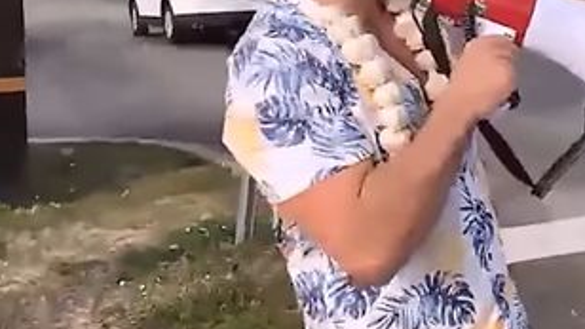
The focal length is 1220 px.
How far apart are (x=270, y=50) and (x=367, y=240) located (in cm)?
26

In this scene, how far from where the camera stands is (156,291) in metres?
3.73

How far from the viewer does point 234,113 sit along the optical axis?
58.5 inches

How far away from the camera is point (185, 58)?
352 centimetres

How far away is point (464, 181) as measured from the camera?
63.6 inches

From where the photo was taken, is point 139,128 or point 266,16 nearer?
point 266,16

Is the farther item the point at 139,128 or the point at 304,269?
the point at 139,128

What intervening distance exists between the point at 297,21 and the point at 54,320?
7.57 feet

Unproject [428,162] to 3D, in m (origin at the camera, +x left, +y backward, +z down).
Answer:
(-0.15, -1.36, 0.00)

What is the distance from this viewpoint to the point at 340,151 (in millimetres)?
1419

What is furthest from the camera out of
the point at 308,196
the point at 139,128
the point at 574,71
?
the point at 139,128

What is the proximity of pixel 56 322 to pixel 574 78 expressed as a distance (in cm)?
208

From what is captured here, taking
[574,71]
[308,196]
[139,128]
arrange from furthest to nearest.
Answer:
[139,128] > [574,71] > [308,196]

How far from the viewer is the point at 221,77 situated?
11.7 ft

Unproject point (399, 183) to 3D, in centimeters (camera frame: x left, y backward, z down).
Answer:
(-12, -136, 2)

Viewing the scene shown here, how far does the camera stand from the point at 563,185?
444cm

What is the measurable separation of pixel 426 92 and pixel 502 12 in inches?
6.8

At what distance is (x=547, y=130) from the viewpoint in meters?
3.20

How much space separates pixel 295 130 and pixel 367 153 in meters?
0.09

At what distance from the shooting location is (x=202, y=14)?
138 inches

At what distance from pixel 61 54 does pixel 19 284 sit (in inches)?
26.4

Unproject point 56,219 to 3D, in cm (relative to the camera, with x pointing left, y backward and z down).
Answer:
(68, -359, 16)
